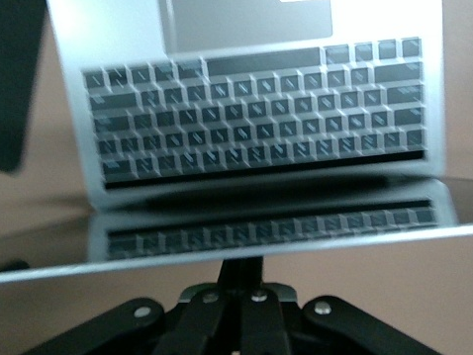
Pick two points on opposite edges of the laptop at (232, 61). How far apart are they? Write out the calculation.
True size ~ 30.5 cm
Opposite edges: (64, 78), (441, 41)
Size in the image = sqrt((441 - 64)**2 + (78 - 41)**2) = 379 px
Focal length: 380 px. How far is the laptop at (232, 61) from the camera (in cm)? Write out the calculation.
Distance = focal length * true size / size in the image = 380 * 30.5 / 379 = 30.6 cm
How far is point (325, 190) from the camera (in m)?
0.326
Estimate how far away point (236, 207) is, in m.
0.318
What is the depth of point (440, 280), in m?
0.347
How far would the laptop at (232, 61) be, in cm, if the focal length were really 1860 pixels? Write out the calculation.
Distance = focal length * true size / size in the image = 1860 * 30.5 / 379 = 149.7 cm
